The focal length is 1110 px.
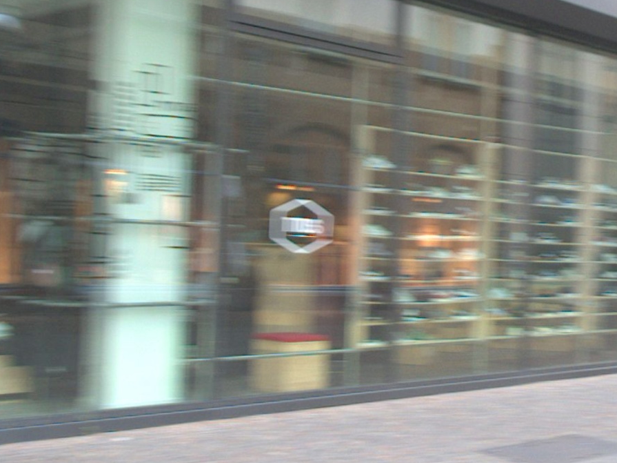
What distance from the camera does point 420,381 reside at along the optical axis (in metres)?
10.7

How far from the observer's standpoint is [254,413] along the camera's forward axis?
9196mm

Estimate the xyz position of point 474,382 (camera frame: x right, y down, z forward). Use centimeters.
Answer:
(169, 148, 1128)

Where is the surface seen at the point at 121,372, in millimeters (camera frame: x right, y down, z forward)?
(-1470, 1067, 9106)

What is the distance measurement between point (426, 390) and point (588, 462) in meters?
3.22

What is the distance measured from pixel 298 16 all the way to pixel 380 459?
4.39m

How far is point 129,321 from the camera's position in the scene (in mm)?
9123

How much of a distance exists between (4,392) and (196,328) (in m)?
1.74

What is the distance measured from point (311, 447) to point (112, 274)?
220 cm

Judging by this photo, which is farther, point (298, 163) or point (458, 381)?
point (298, 163)

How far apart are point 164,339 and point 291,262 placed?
236 cm

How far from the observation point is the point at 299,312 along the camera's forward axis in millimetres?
11428

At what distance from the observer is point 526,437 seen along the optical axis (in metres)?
8.46

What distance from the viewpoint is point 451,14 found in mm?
11522

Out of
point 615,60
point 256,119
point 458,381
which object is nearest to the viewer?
point 458,381

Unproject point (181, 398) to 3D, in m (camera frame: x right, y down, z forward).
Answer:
(-0.98, 1.25, 8.90)

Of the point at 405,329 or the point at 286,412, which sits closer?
the point at 286,412

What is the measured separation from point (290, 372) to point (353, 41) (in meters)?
2.89

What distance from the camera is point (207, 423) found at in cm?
877

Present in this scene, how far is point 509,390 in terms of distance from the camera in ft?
35.4

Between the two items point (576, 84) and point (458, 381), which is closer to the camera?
point (458, 381)

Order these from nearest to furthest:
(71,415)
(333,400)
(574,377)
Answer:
(71,415) < (333,400) < (574,377)

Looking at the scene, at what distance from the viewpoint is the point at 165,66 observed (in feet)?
30.5
